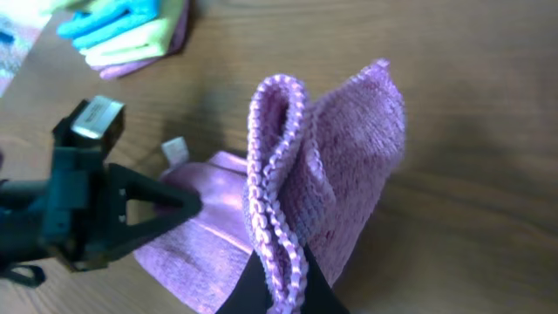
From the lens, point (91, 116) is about 9.0 in away.
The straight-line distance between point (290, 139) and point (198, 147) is 8.5 in.
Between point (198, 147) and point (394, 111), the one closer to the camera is point (394, 111).
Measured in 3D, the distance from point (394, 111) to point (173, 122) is 10.3 in.
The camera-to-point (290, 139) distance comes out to 3.6 in.
